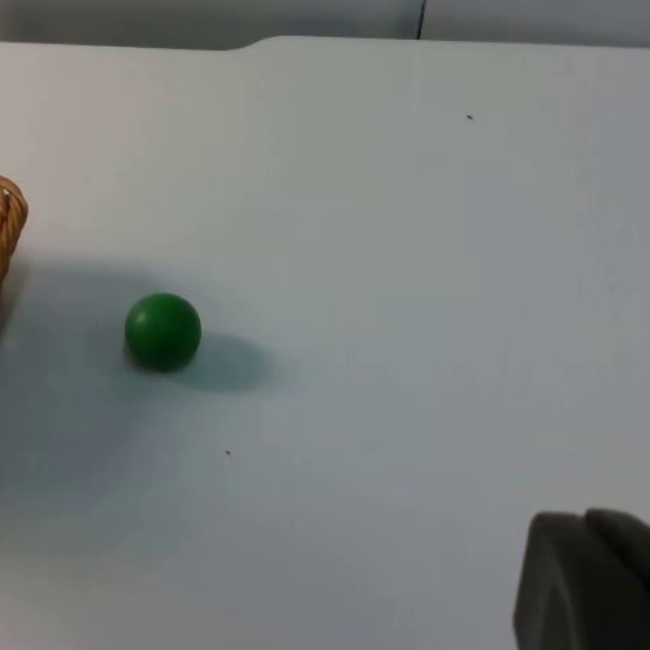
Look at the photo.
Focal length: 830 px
<question>How wide is the ball, for grasping purposes, in mm?</question>
<answer>43 millimeters.</answer>
